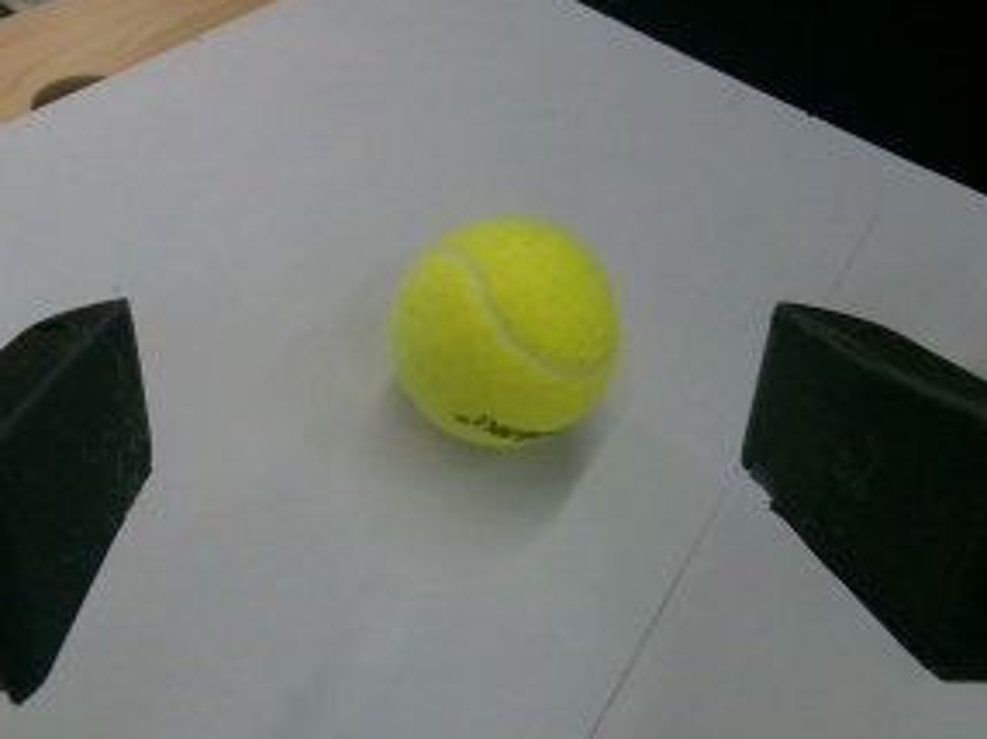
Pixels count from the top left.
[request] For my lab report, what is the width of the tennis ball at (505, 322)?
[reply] Somewhere near 6 cm.
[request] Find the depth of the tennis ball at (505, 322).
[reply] The depth is 19 cm.
